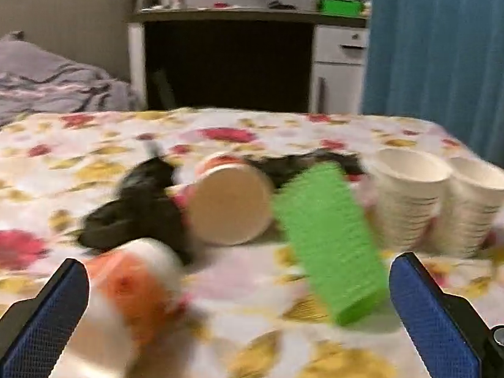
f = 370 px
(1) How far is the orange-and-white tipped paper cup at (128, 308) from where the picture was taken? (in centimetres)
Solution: 17.8
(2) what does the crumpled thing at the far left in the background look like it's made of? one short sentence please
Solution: it looks like it's made of soft fabric.
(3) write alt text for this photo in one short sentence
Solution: a gripper's view of cups, a green block and crumpled dark material on a floral-covered surface.
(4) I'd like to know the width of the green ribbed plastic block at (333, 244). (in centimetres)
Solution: 5.8
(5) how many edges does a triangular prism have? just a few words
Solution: it has nine edges
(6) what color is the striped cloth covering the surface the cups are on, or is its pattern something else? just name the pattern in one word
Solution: floral
